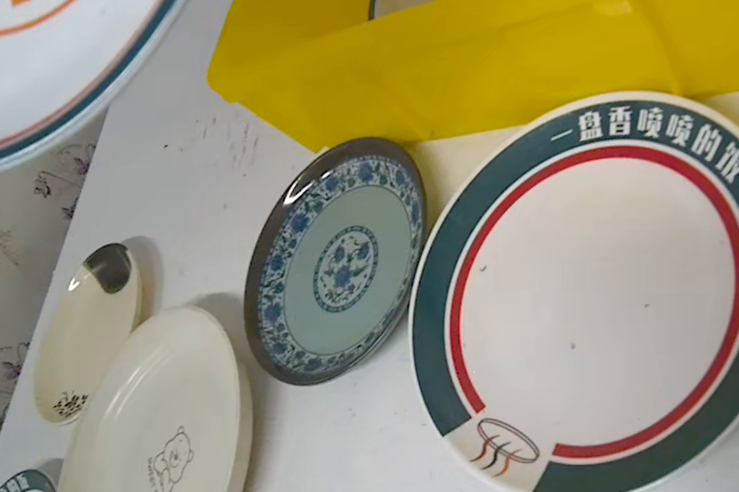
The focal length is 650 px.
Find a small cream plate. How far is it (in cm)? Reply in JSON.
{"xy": [103, 298], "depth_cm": 58.2}
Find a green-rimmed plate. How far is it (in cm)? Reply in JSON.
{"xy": [601, 305], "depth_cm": 29.5}
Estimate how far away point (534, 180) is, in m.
0.33
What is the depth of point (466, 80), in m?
0.33
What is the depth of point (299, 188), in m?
0.44
